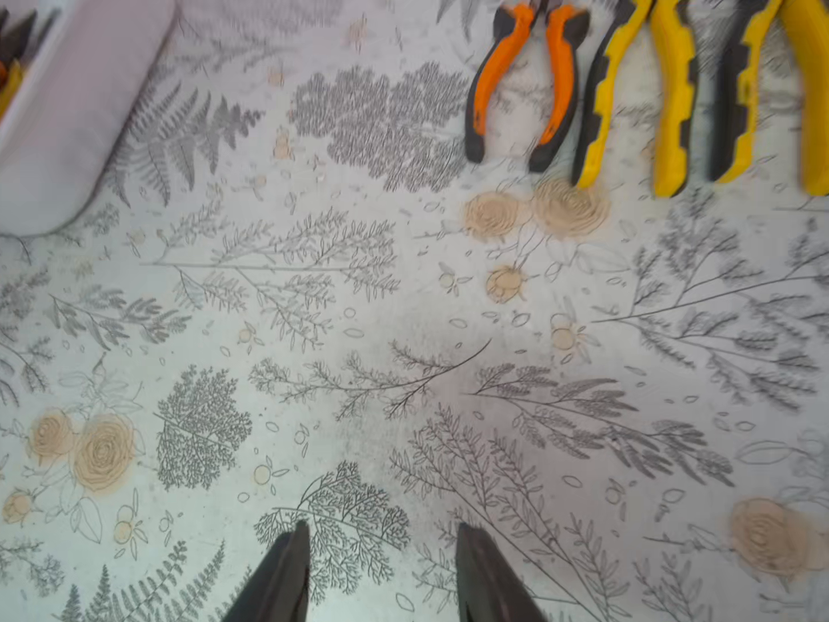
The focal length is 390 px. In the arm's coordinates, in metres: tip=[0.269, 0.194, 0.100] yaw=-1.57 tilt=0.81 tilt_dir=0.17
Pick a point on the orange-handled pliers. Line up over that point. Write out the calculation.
Orange-handled pliers: at (509, 32)
Spot straight below the gripper: (411, 520)
Error right in the image ≈ 0.063 m
Error up in the image ≈ 0.249 m
Image right, in the arm's axes = (cos(yaw), sin(yaw)) = (cos(-1.57), sin(-1.57)) = (0.001, -1.000)
Image up, in the arm's axes = (-sin(yaw), cos(yaw)) = (1.000, 0.001)
Move = error right × image right + error up × image up = 0.063 × (0.001, -1.000) + 0.249 × (1.000, 0.001) = (0.249, -0.063) m
New position = tip + move = (0.269, 0.194) + (0.249, -0.063) = (0.518, 0.131) m
Distance to move = √(0.249² + (-0.063)²) = 0.257 m
Lined up to begin with (within 0.02 m)? 0.257 ≥ 0.02, so no
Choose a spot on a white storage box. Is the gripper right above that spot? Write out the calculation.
White storage box: at (21, 187)
Spot straight below the gripper: (411, 520)
Error right in the image ≈ -0.233 m
Error up in the image ≈ 0.171 m
Image right, in the arm's axes = (cos(yaw), sin(yaw)) = (cos(-1.57), sin(-1.57)) = (0.001, -1.000)
Image up, in the arm's axes = (-sin(yaw), cos(yaw)) = (1.000, 0.001)
Move = error right × image right + error up × image up = -0.233 × (0.001, -1.000) + 0.171 × (1.000, 0.001) = (0.171, 0.233) m
New position = tip + move = (0.269, 0.194) + (0.171, 0.233) = (0.440, 0.427) m
Distance to move = √(0.171² + 0.233²) = 0.289 m
Lined up (within 0.02 m)? 0.289 ≥ 0.02, so no
